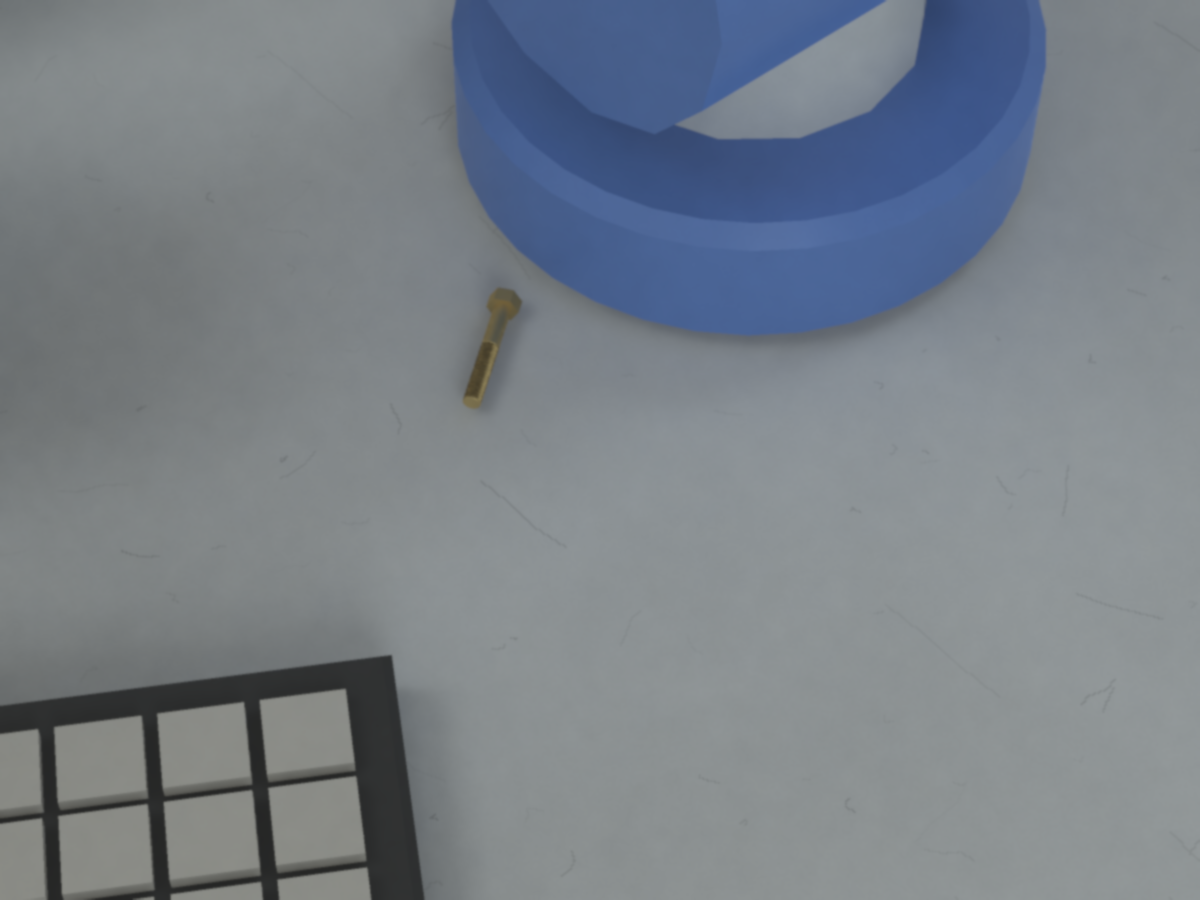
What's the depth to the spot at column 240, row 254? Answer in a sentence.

In this image, the depth of the spot at column 240, row 254 is roughly 61.1 centimetres.

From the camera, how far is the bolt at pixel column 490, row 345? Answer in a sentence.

The bolt at pixel column 490, row 345 appears at a camera distance of 59.0 centimetres.

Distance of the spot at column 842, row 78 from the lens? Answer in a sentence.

In this image, the depth of the spot at column 842, row 78 is roughly 57.7 centimetres.

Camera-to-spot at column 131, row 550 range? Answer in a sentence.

The distance between the lens and the spot at column 131, row 550 is 56.4 centimetres.

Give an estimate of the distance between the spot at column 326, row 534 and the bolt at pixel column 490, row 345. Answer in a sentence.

In the real scene, the spot at column 326, row 534 and the bolt at pixel column 490, row 345 are separated by 5.6 centimetres, point to point.

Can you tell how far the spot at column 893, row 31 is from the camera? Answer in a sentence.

Relative to the camera, the spot at column 893, row 31 sits at a depth of 57.8 centimetres.

